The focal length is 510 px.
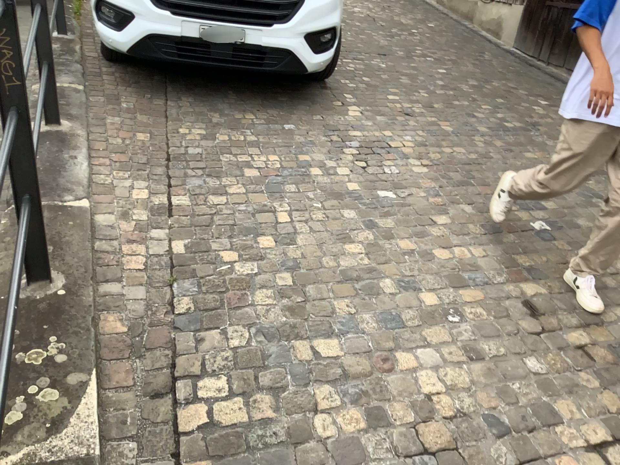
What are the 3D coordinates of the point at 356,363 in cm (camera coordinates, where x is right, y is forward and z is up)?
(18, 183, -46)

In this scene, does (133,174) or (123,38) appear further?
(123,38)

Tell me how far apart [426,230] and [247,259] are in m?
0.99

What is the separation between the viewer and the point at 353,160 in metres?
3.35

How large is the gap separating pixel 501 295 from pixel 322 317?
2.76 ft

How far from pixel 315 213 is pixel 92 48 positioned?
9.12 feet

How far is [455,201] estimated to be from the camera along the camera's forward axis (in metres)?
3.02

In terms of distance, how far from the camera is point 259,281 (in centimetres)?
217

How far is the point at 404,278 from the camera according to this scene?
7.54ft

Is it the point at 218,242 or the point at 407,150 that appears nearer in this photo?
the point at 218,242

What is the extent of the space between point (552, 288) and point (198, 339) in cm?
161

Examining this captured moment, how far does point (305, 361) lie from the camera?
1.81 m

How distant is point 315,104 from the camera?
166 inches

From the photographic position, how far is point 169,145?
3189 mm

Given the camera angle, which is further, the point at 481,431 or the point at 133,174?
the point at 133,174

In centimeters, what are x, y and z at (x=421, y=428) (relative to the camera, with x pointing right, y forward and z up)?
(37, 162, -62)

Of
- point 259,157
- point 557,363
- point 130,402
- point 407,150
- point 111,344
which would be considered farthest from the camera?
point 407,150

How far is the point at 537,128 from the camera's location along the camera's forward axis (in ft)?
14.9

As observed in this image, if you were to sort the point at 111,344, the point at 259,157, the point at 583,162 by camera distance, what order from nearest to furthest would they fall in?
1. the point at 111,344
2. the point at 583,162
3. the point at 259,157

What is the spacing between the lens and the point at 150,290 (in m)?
2.03

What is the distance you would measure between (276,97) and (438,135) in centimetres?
136

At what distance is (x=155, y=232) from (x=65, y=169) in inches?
27.7

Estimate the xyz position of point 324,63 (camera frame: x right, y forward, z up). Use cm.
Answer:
(15, 389, 129)
